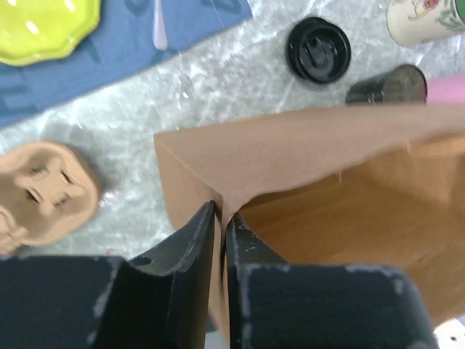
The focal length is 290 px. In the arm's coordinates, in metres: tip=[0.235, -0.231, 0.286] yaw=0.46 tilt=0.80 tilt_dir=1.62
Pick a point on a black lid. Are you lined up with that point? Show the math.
Black lid: pixel (318, 46)
Where the gripper would land if lowered straight down: (220, 210)
Gap right in the picture ≈ 0.238 m
Gap up in the picture ≈ 0.165 m
Picture right, in the arm's axes = (cos(yaw), sin(yaw)) = (cos(0.46), sin(0.46)) = (0.896, 0.444)
Picture up, in the arm's axes = (-sin(yaw), cos(yaw)) = (-0.444, 0.896)
Move = gap right × picture right + gap up × picture up = 0.238 × (0.896, 0.444) + 0.165 × (-0.444, 0.896) = (0.140, 0.254) m
Target = tip + move = (0.235, -0.231) + (0.140, 0.254) = (0.375, 0.023) m
Distance to move = √(0.140² + 0.254²) = 0.290 m
Lined up (within 0.02 m)? 0.290 ≥ 0.02, so no
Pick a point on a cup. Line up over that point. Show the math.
Cup: pixel (402, 85)
Where the gripper would land if lowered straight down: (220, 210)
Gap right in the picture ≈ 0.341 m
Gap up in the picture ≈ 0.108 m
Picture right, in the arm's axes = (cos(yaw), sin(yaw)) = (cos(0.46), sin(0.46)) = (0.896, 0.444)
Picture up, in the arm's axes = (-sin(yaw), cos(yaw)) = (-0.444, 0.896)
Move = gap right × picture right + gap up × picture up = 0.341 × (0.896, 0.444) + 0.108 × (-0.444, 0.896) = (0.258, 0.248) m
Target = tip + move = (0.235, -0.231) + (0.258, 0.248) = (0.493, 0.017) m
Distance to move = √(0.258² + 0.248²) = 0.358 m
Lined up to begin with (within 0.02 m)? 0.358 ≥ 0.02, so no
